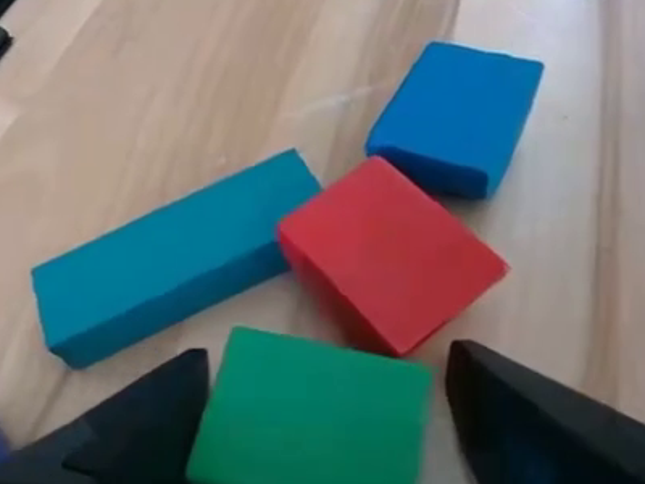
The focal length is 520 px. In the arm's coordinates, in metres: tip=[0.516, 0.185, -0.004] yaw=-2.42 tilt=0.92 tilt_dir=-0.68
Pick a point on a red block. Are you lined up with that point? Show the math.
Red block: pixel (392, 250)
Going straight down, the gripper lands at: (333, 366)
Gap right in the image ≈ 0.015 m
Gap up in the image ≈ 0.012 m
Image right, in the arm's axes = (cos(yaw), sin(yaw)) = (cos(-2.42), sin(-2.42)) = (-0.751, -0.661)
Image up, in the arm's axes = (-sin(yaw), cos(yaw)) = (0.661, -0.751)
Move = gap right × image right + gap up × image up = 0.015 × (-0.751, -0.661) + 0.012 × (0.661, -0.751) = (-0.003, -0.019) m
Goal = tip + move = (0.516, 0.185) + (-0.003, -0.019) = (0.513, 0.166) m
Distance to move = √((-0.003)² + (-0.019)²) = 0.019 m
Lined up (within 0.02 m)? 0.019 < 0.02, so yes
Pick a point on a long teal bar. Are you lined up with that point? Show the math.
Long teal bar: pixel (174, 255)
Going straight down, the gripper lands at: (333, 366)
Gap right in the image ≈ -0.030 m
Gap up in the image ≈ 0.019 m
Image right, in the arm's axes = (cos(yaw), sin(yaw)) = (cos(-2.42), sin(-2.42)) = (-0.751, -0.661)
Image up, in the arm's axes = (-sin(yaw), cos(yaw)) = (0.661, -0.751)
Move = gap right × image right + gap up × image up = -0.030 × (-0.751, -0.661) + 0.019 × (0.661, -0.751) = (0.035, 0.006) m
Goal = tip + move = (0.516, 0.185) + (0.035, 0.006) = (0.551, 0.191) m
Distance to move = √(0.035² + 0.006²) = 0.036 m
Lined up (within 0.02 m)? 0.036 ≥ 0.02, so no
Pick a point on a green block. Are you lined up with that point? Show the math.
Green block: pixel (313, 429)
Going straight down, the gripper lands at: (333, 366)
Gap right in the image ≈ -0.001 m
Gap up in the image ≈ -0.019 m
Image right, in the arm's axes = (cos(yaw), sin(yaw)) = (cos(-2.42), sin(-2.42)) = (-0.751, -0.661)
Image up, in the arm's axes = (-sin(yaw), cos(yaw)) = (0.661, -0.751)
Move = gap right × image right + gap up × image up = -0.001 × (-0.751, -0.661) + (-0.019) × (0.661, -0.751) = (-0.012, 0.015) m
Goal = tip + move = (0.516, 0.185) + (-0.012, 0.015) = (0.504, 0.200) m
Distance to move = √((-0.012)² + 0.015²) = 0.019 m
Lined up (within 0.02 m)? 0.019 < 0.02, so yes
